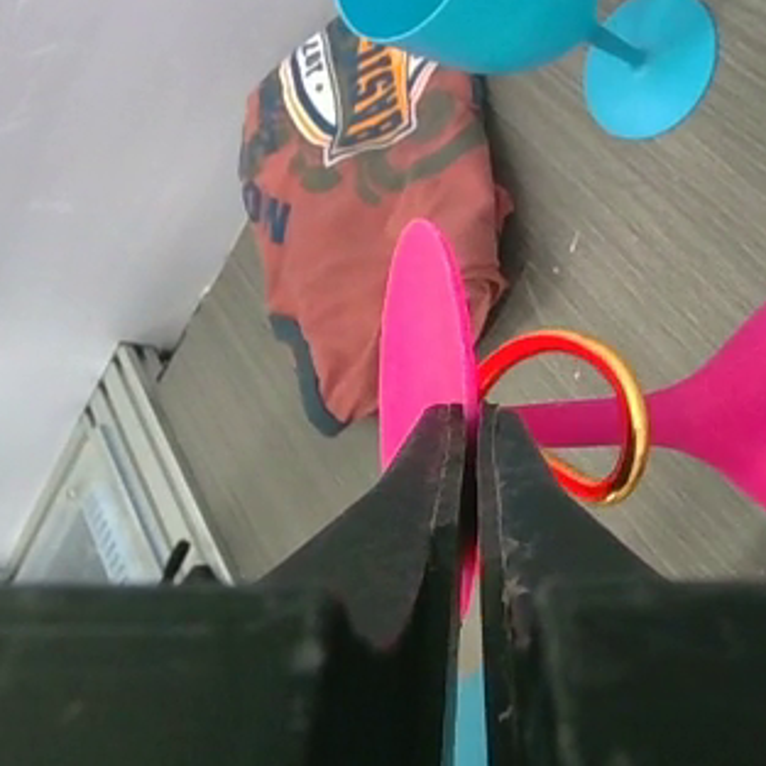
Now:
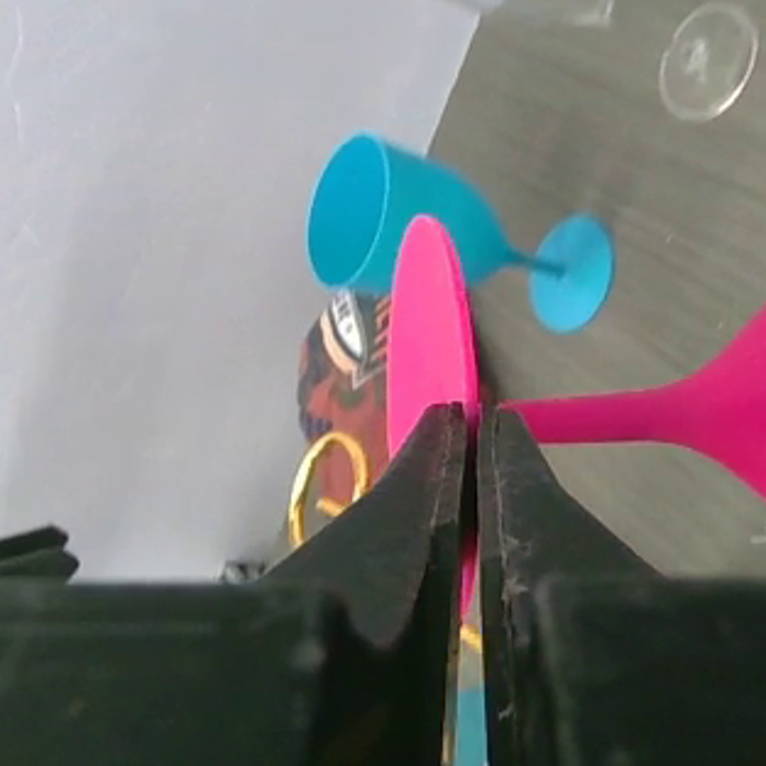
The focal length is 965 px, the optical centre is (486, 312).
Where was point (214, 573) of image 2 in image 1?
[104, 357]
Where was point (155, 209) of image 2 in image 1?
out of view
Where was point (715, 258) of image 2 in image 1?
out of view
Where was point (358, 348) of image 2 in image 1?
[331, 116]
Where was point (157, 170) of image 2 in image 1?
out of view
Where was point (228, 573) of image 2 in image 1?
[121, 355]
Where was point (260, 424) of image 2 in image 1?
[178, 186]
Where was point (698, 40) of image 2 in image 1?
out of view
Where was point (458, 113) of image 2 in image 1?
out of view
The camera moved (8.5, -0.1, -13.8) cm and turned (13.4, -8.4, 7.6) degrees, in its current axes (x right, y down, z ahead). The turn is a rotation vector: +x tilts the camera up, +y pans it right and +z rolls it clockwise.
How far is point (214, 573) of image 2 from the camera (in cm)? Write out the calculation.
Match in image 1: (104, 357)
Lens distortion: small
With the camera's turn undone = (104, 357) rotated by (-13.4, 8.4, -7.6) degrees = (271, 624)
Shift in x = 271 - 214 = 57 px
Pixels from centre = 271 - 486 = -215 px
Depth = (focal length * move right - pixels from centre * move ahead) / shift = (965 * 8.5 - (-215) * (-13.8)) / 57 = (8202.5 - 2967) / 57 = 5235.5 / 57 = 91.9 cm
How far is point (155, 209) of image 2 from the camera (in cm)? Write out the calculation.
Match in image 1: out of view, so can't triangulate
Depth: about 74.7 cm
